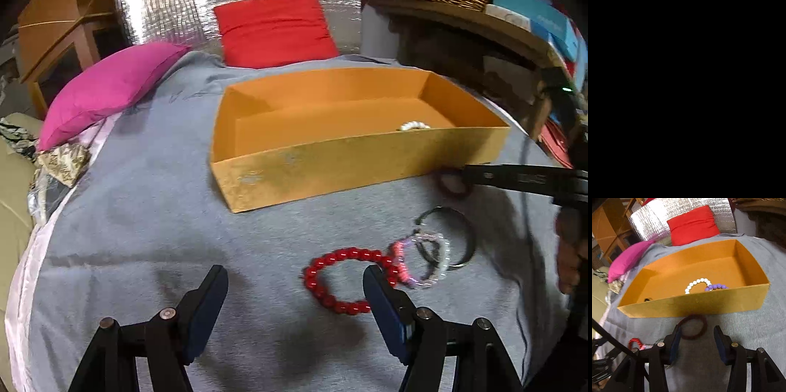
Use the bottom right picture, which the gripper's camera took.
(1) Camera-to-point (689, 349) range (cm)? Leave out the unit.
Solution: 13.1
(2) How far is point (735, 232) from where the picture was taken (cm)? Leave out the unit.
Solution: 66.1
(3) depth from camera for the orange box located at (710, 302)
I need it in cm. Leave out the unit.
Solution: 12.9
